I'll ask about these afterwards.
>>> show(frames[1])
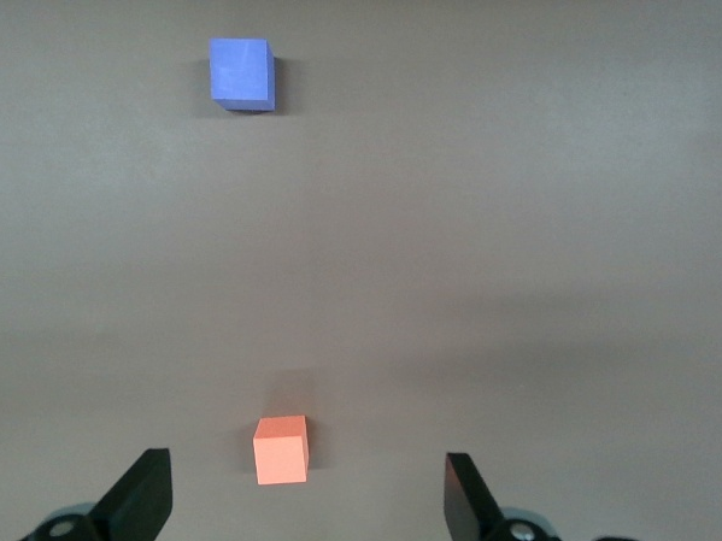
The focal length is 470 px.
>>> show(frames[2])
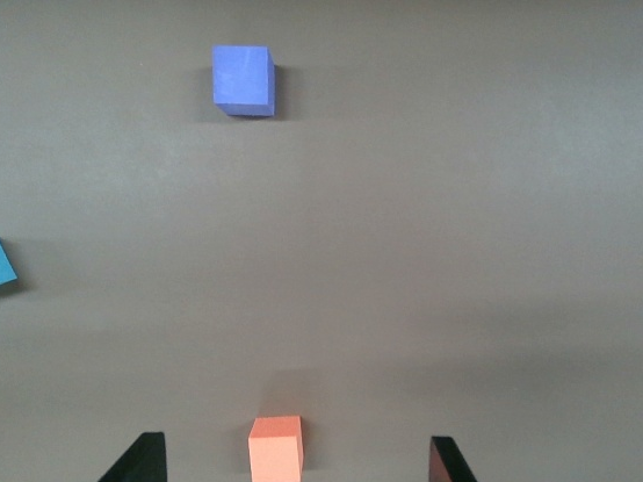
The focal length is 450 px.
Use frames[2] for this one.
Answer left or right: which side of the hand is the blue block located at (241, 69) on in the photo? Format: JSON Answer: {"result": "left"}
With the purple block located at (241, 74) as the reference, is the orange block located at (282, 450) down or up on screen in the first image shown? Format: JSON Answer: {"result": "down"}
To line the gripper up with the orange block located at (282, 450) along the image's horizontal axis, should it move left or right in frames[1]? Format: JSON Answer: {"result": "left"}
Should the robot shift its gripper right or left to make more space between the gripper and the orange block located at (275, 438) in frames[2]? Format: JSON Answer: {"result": "right"}
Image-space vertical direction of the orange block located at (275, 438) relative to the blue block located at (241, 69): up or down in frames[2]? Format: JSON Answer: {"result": "down"}
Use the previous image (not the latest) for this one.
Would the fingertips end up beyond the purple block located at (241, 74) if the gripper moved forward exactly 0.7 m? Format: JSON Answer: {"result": true}
